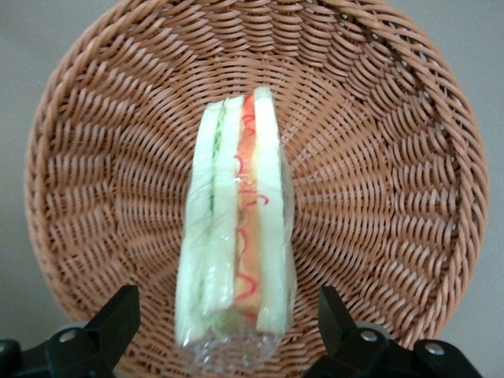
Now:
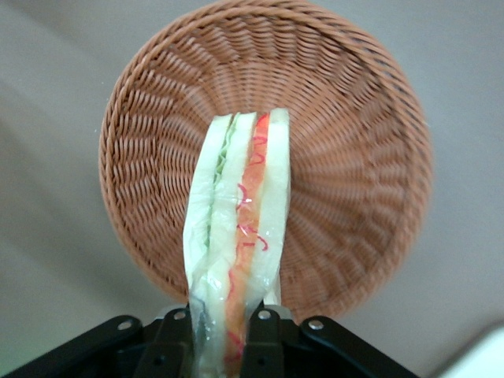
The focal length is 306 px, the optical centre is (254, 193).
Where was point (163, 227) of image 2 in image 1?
[120, 275]
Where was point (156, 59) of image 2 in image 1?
[109, 46]
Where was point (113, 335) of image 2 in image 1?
on the gripper
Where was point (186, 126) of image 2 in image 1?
[152, 140]
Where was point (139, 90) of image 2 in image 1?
[86, 89]
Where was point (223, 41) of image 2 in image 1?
[203, 26]
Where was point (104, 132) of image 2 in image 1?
[32, 148]
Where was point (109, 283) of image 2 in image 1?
hidden
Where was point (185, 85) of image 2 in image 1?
[151, 86]
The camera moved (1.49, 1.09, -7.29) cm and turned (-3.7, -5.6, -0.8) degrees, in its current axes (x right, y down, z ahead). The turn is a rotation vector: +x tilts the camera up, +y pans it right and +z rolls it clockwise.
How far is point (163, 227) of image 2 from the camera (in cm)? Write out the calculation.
In image 1: (120, 275)
Lens distortion: small
Corrected for the turn = (120, 275) rotated by (3.7, 5.6, 0.8) degrees = (155, 250)
Shift in y = 250 - 227 = 23 px
Pixels from centre = 250 - 193 = 57 px
Depth = (focal length * move down - pixels from centre * move ahead) / shift = (306 * 1.09 - 57 * (-7.29)) / 23 = (333.54 - (-415.53)) / 23 = 749.07 / 23 = 32.6 cm
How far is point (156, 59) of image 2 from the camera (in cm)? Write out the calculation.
In image 1: (109, 46)
Lens distortion: small
Corrected for the turn = (109, 46) rotated by (3.7, 5.6, 0.8) degrees = (142, 26)
Shift in y = 26 - 59 = -33 px
Pixels from centre = 26 - 193 = -167 px
Depth = (focal length * move down - pixels from centre * move ahead) / shift = (306 * 1.09 - (-167) * (-7.29)) / (-33) = (333.54 - 1217.43) / (-33) = -883.89 / (-33) = 26.8 cm
